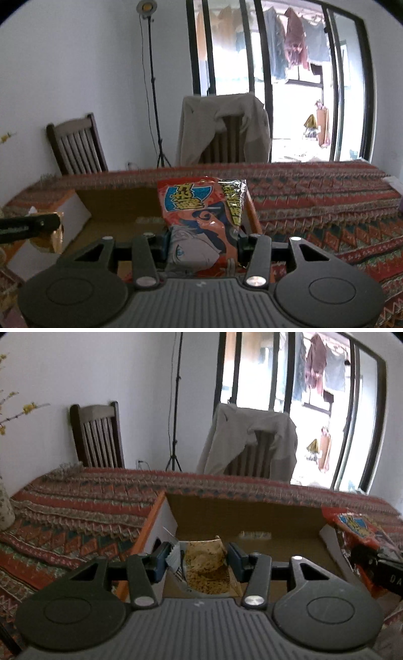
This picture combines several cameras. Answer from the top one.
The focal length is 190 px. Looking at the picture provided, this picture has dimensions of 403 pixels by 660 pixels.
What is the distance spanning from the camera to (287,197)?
1.218 ft

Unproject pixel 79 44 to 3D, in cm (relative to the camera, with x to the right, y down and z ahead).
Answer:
(-76.9, -85.9, 73.9)

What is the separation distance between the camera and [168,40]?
1.445 metres

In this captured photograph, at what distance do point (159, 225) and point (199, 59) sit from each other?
6.111ft

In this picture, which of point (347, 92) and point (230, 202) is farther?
point (347, 92)

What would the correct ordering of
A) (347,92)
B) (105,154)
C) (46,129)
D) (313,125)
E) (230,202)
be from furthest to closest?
(313,125) → (347,92) → (105,154) → (46,129) → (230,202)

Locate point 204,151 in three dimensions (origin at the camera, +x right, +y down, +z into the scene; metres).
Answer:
(0.014, -0.185, 1.122)

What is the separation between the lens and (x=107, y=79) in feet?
3.767

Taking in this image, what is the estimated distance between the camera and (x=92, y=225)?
0.323 meters

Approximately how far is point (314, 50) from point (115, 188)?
3195 millimetres

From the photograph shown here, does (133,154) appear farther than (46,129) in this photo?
Yes

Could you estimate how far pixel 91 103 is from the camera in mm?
1004

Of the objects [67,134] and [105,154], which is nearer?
[67,134]

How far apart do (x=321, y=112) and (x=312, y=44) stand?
1.534 m

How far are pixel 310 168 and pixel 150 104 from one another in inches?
62.52

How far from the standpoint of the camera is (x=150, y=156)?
1.929m

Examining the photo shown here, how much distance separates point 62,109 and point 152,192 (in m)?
0.890

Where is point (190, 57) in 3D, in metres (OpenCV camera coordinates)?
(-0.120, -1.239, 1.563)

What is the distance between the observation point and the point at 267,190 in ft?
1.337

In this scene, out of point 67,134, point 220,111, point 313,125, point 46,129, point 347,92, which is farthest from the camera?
point 313,125

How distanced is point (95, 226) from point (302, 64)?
354.9cm

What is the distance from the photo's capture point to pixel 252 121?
980 mm

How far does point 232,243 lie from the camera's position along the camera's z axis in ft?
0.342
